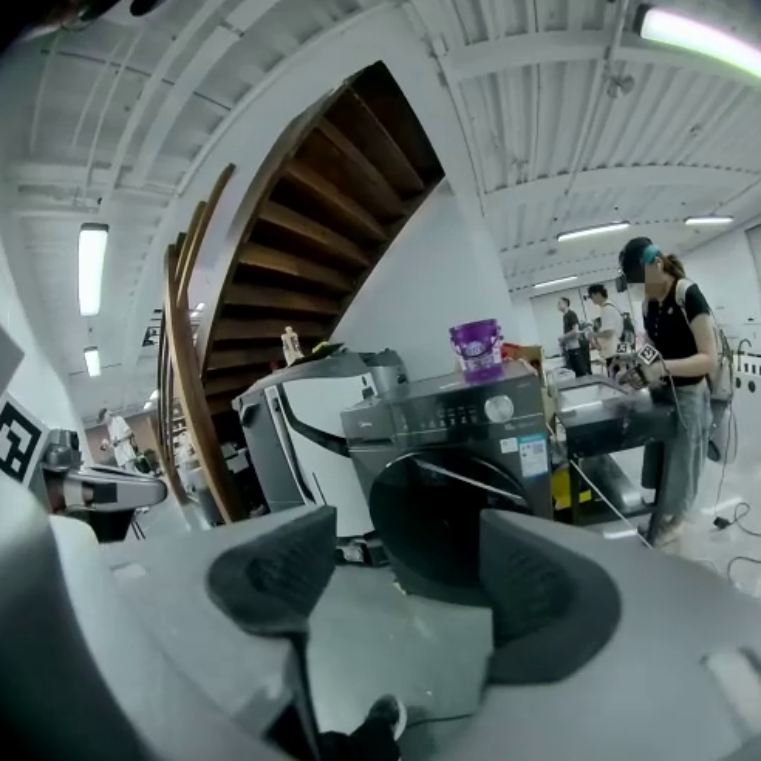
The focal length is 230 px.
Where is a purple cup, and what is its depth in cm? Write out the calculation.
Location: (477, 344)
Edges: (459, 355), (500, 343)
Size in the image = sqrt((500 - 459)^2 + (355 - 343)^2) = 43 px
Physical size: about 13.7 cm
Distance = focal length * physical size / size in the image = 230 * 13.7 / 43 = 73.3 cm
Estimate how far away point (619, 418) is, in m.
0.72
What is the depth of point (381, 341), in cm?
209.2
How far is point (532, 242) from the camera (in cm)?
330.6
